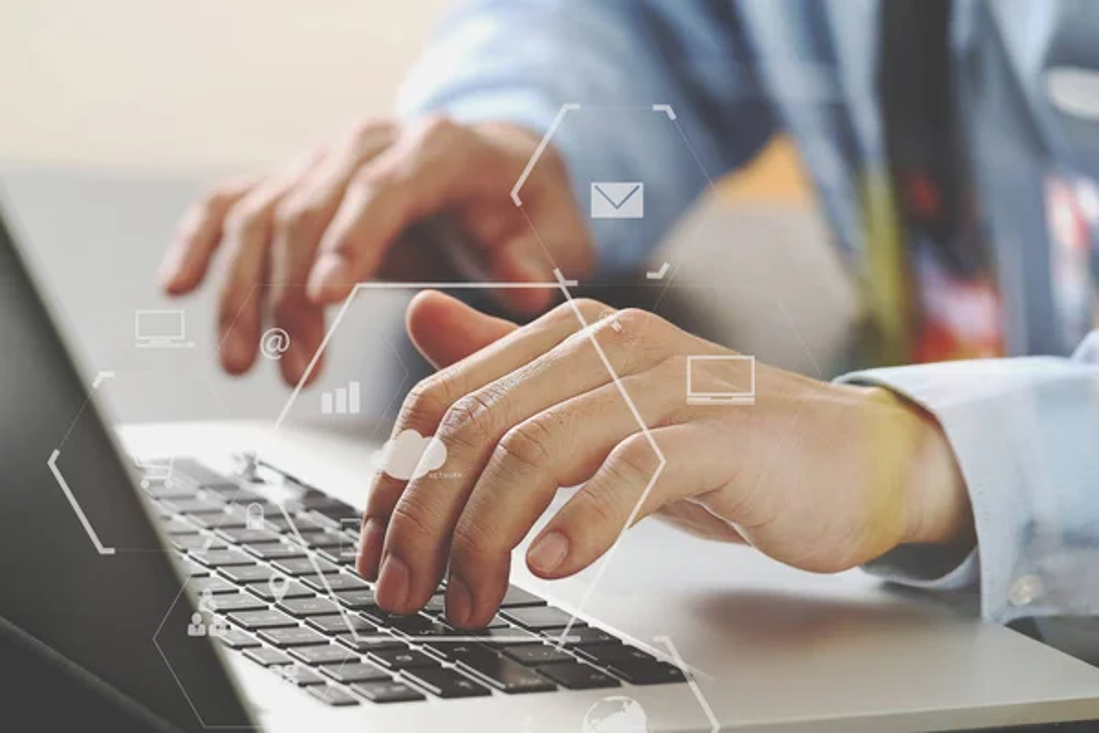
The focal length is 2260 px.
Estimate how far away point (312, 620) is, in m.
0.581
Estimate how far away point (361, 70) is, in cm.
60.6
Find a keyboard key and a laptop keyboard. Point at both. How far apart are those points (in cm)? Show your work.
Keyboard key: at (506, 675), depth ≈ 57.0 cm
Laptop keyboard: at (347, 616), depth ≈ 58.2 cm
Offset in the image plane ≈ 4.4 cm
Depth offset = 58.2 - 57.0 = 1.2 cm
Total distance = √(offset in the image plane² + depth offset²) = √(4.4² + 1.2²) = 4.6 cm
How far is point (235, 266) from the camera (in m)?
0.591
